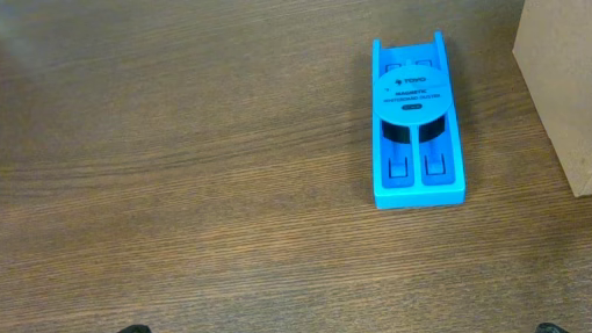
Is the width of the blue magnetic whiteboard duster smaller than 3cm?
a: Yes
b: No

b

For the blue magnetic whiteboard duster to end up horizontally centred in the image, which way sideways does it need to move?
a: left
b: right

a

